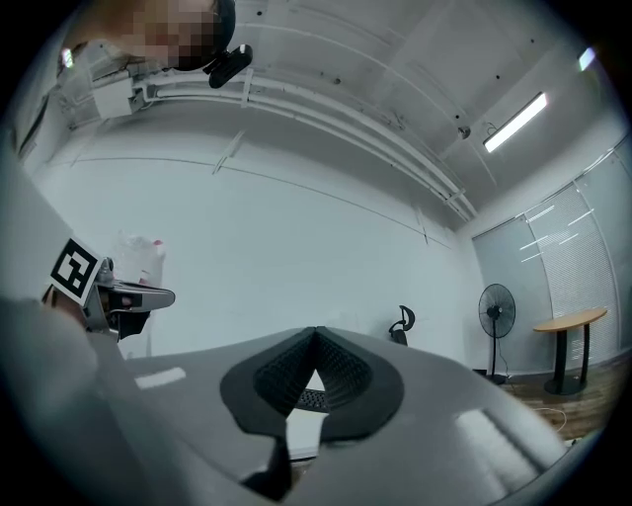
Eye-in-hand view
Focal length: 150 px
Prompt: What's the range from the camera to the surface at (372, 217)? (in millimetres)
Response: Depth: 1526 mm.

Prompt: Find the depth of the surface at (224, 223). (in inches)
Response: Roughly 36.5 in.

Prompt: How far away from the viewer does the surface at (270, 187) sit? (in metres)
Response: 1.172 m, roughly.

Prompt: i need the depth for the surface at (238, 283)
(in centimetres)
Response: That's 83.6 cm.

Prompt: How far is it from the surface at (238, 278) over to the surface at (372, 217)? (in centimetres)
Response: About 138.0 cm.

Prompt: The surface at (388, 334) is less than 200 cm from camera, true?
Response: Yes.

